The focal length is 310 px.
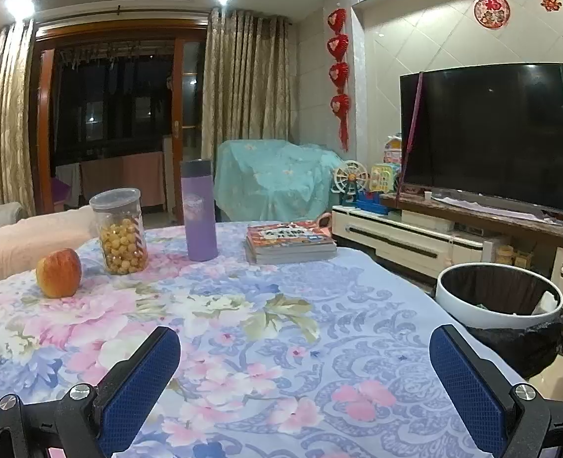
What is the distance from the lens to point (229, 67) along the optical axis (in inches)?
103.67

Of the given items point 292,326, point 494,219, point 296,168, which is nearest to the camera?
point 292,326

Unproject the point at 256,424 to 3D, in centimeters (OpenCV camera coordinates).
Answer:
(-2.2, 15.4, 20.7)

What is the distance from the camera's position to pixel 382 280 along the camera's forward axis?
1.506 ft

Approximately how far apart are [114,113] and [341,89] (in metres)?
2.668

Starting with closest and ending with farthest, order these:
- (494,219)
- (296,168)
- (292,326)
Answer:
(292,326), (494,219), (296,168)

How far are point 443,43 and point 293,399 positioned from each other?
2.141 metres

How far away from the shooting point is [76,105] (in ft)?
9.244

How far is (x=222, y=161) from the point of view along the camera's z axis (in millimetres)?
2673

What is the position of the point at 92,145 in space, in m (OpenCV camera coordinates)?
(-2.325, -1.029, 3.134)

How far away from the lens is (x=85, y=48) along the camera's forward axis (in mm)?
2372

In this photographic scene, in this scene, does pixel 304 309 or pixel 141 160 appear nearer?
pixel 304 309

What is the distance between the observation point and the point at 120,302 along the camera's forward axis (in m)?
0.409

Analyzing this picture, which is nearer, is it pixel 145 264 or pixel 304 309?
pixel 304 309

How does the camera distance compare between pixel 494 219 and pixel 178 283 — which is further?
pixel 494 219

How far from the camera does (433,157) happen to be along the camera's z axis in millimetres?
1564

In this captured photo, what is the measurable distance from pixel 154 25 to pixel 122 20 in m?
0.333

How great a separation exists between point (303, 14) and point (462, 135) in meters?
2.319

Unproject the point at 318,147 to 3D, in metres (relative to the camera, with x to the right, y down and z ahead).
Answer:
(0.325, -0.722, 2.634)

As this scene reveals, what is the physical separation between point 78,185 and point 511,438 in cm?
427.1

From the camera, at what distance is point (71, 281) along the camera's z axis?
0.426 metres

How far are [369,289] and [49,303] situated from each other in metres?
0.514

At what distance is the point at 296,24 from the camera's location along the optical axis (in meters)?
2.860
